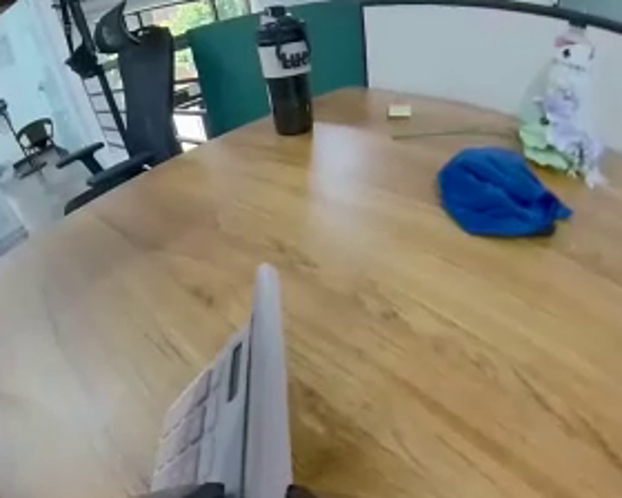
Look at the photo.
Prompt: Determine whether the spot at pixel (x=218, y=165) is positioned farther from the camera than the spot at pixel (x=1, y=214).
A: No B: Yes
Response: A

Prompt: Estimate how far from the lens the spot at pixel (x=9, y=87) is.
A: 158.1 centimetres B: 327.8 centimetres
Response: B

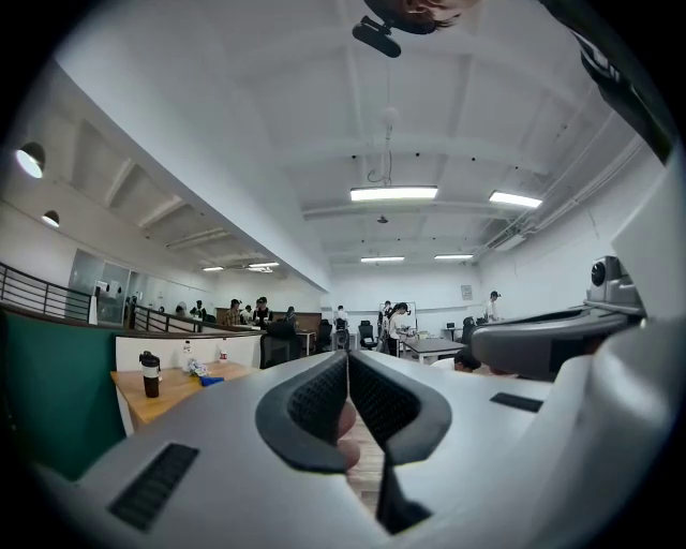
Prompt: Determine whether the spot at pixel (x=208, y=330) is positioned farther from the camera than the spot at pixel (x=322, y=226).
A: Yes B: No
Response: B

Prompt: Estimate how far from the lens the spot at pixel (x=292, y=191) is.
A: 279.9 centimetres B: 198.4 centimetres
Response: A

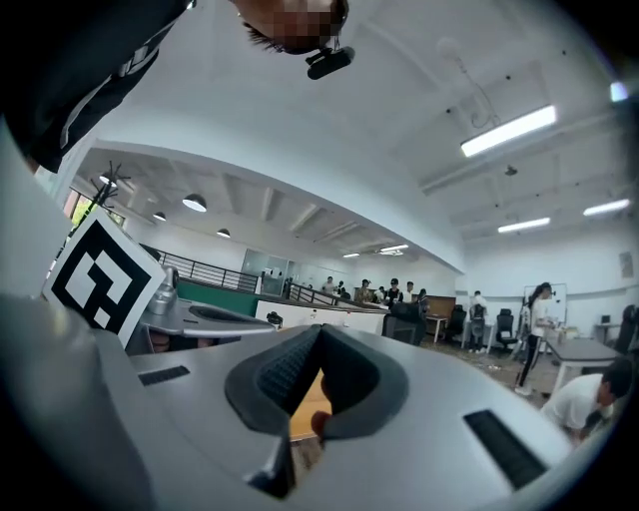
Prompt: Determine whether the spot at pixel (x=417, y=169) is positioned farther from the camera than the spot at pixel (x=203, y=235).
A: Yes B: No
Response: B

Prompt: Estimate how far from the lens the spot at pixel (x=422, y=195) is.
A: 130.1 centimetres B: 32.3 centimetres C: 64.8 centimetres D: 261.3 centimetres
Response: D

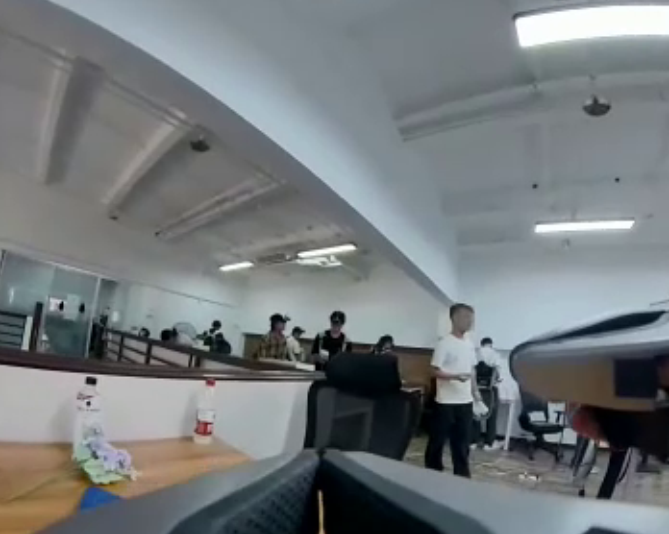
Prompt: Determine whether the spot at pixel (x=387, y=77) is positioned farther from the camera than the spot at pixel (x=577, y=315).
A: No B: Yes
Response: A

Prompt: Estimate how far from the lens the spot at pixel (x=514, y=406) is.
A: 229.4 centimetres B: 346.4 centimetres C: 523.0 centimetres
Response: B

